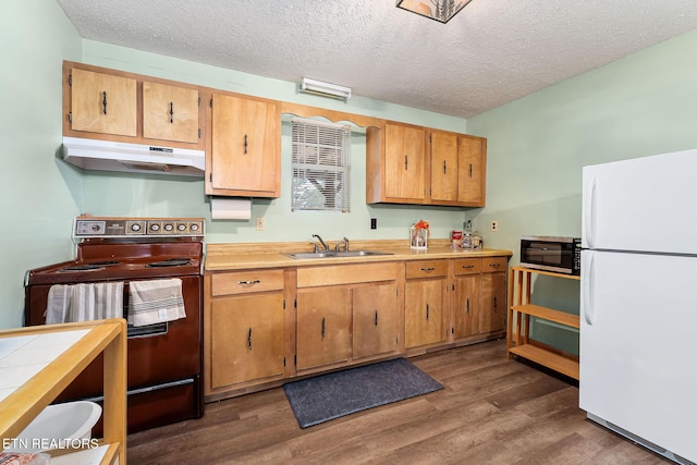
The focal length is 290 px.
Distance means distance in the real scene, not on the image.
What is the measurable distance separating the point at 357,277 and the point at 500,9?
1998mm

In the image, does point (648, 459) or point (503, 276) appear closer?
point (648, 459)

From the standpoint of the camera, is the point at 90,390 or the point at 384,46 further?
the point at 384,46

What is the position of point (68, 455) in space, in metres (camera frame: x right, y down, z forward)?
(-0.81, 0.65, 0.84)

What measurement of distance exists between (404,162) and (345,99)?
866 millimetres

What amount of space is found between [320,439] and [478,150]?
3.19m

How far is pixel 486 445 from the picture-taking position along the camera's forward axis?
1.58 meters

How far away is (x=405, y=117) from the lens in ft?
10.7

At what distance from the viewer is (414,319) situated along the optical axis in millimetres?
2604

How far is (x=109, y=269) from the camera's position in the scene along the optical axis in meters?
1.61

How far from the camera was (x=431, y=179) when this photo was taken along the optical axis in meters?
3.07

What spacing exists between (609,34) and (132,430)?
153 inches

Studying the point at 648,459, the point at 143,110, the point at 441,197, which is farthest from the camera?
the point at 441,197

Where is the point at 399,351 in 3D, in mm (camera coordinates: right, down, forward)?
(443, 1037, 2535)

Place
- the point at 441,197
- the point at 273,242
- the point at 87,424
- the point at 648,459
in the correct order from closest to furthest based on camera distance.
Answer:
1. the point at 87,424
2. the point at 648,459
3. the point at 273,242
4. the point at 441,197

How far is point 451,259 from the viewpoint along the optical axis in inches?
108

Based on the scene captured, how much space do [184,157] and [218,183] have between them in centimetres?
28

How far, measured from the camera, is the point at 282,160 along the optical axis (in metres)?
2.70

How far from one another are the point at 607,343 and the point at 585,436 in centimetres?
54

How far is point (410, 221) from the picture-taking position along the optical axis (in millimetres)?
3340

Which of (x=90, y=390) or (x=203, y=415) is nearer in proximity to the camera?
(x=90, y=390)

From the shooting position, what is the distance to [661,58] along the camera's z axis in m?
2.05

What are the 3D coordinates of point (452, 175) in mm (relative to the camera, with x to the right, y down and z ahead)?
(1146, -624, 3197)
